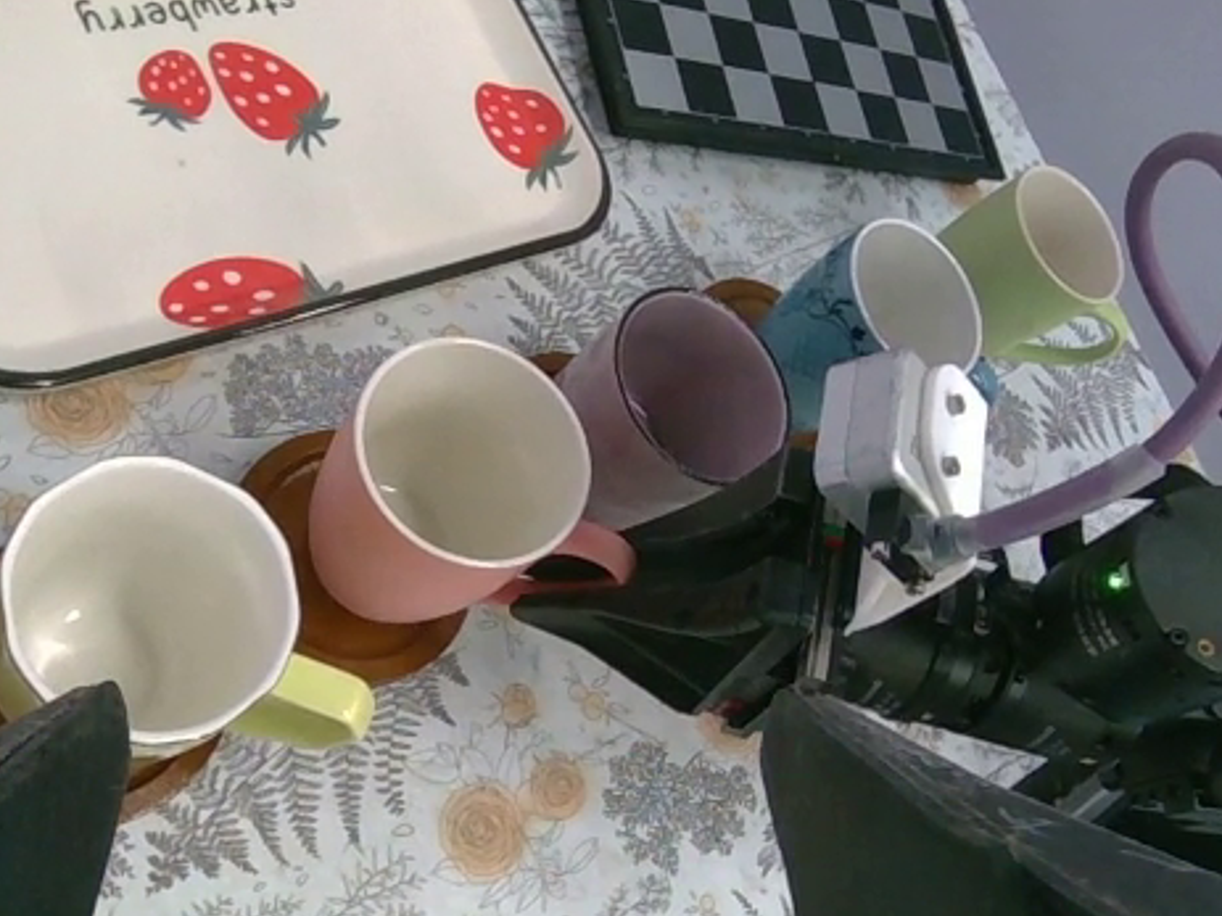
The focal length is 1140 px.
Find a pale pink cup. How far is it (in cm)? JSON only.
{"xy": [452, 481], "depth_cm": 43.9}
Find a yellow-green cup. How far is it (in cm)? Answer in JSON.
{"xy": [149, 600], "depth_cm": 40.3}
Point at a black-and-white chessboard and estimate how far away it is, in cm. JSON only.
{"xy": [771, 38], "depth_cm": 67.9}
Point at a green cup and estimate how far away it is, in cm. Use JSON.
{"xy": [1035, 249], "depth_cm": 61.1}
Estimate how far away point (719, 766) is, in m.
0.536
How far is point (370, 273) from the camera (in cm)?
52.3
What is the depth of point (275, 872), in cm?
43.0
